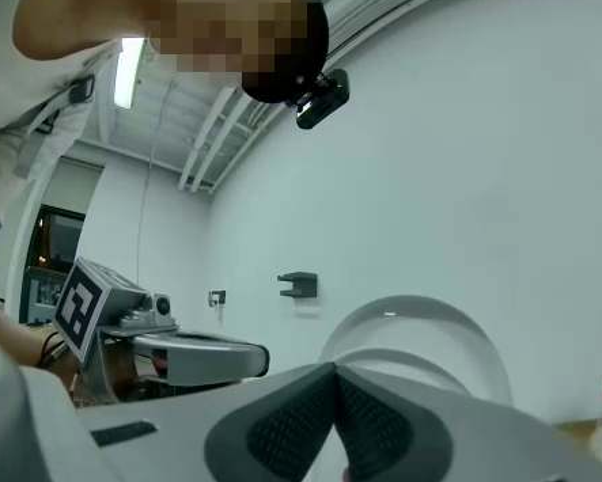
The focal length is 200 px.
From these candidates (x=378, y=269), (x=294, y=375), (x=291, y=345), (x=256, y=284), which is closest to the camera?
(x=294, y=375)

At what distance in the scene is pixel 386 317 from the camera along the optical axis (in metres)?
0.329

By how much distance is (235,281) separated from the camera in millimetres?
1488

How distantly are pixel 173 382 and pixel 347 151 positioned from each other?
94.3 centimetres

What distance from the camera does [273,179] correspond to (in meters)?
1.366

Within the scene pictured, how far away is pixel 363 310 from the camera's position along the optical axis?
0.350 metres

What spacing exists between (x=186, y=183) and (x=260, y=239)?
77.97 inches

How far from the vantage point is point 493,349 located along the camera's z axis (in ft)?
0.555

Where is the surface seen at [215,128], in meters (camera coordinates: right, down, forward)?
(-0.853, -1.097, 1.869)

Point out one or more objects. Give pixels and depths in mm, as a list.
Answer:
- lid [416, 344]: 272 mm

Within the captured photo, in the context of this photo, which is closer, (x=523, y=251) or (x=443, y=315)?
(x=443, y=315)

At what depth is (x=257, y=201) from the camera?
4.899 feet

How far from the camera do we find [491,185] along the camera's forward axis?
38.3 cm

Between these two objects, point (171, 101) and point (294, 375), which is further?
point (171, 101)

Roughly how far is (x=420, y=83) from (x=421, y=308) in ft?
2.852

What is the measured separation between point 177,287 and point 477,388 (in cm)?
276.6

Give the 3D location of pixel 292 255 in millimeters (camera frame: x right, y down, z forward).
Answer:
(-40, 71, 986)

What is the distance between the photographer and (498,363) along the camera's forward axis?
159mm
